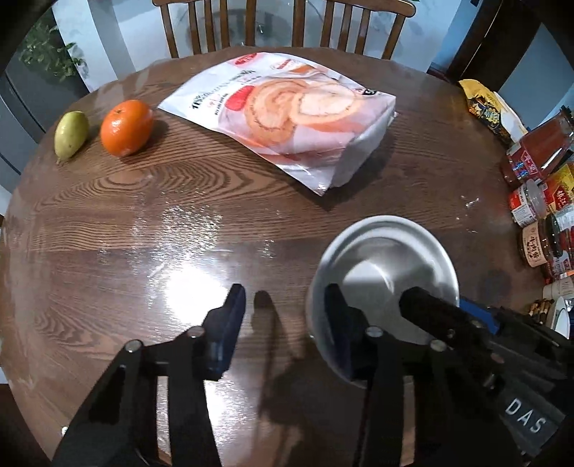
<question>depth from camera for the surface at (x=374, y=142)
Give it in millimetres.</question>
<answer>approx. 147 mm</answer>
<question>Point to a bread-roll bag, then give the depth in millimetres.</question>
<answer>(x=287, y=119), 134 mm</answer>
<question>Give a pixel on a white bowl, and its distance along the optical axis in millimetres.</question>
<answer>(x=384, y=266), 141 mm</answer>
